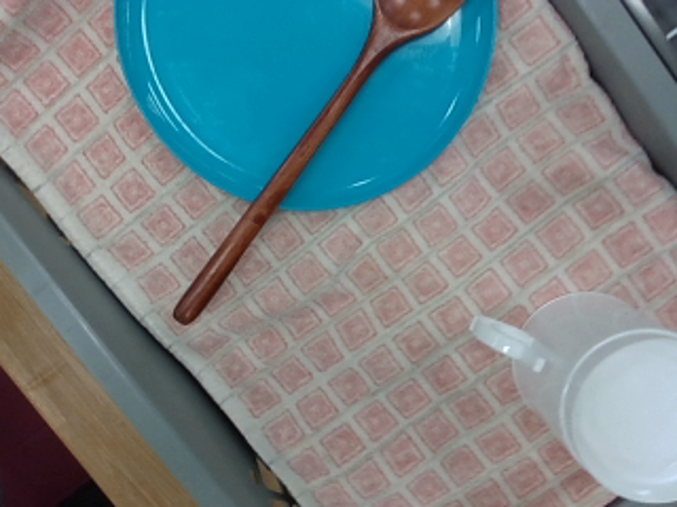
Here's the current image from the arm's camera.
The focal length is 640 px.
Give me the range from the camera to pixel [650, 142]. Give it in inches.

12.0 in from the camera.

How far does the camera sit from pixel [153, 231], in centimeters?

About 33.4 cm from the camera.

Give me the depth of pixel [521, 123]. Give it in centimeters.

About 31.4 cm.

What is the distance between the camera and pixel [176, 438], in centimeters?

Maybe 32.4 cm.

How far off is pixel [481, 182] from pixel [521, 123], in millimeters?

Just about 34 mm.

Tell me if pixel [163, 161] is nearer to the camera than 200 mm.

No

